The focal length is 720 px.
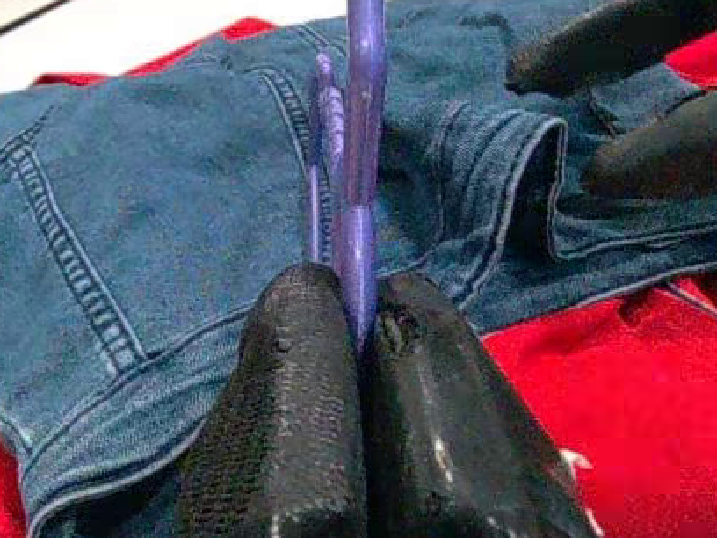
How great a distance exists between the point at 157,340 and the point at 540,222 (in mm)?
125

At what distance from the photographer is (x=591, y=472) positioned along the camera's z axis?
16.7 centimetres

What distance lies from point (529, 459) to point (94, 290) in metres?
0.20

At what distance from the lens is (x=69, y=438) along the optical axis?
182mm

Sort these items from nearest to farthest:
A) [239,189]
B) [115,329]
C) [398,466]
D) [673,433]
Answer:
[398,466]
[673,433]
[115,329]
[239,189]

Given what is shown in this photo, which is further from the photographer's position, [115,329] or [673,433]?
[115,329]

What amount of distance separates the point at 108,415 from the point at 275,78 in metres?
0.17

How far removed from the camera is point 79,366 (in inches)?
8.24

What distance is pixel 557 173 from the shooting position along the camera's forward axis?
22.8 centimetres

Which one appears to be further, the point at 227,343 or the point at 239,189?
the point at 239,189

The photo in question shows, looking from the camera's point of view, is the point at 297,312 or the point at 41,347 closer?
the point at 297,312

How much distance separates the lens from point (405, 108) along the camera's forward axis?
25.7 cm

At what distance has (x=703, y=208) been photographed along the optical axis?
0.821ft

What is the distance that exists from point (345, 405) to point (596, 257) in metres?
0.19

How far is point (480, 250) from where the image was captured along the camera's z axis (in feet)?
0.73

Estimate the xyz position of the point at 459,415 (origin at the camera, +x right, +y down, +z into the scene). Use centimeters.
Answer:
(0.9, 1.3, 6.5)

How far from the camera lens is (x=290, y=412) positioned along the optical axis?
2.50 inches

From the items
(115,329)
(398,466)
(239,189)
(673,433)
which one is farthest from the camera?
(239,189)

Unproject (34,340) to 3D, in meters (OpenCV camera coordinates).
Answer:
(-0.105, 0.023, 0.228)

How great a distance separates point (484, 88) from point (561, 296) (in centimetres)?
11.4

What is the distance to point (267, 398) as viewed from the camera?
65 mm

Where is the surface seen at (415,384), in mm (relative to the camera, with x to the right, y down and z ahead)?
(5, 11, 68)

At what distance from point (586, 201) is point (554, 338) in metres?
0.07
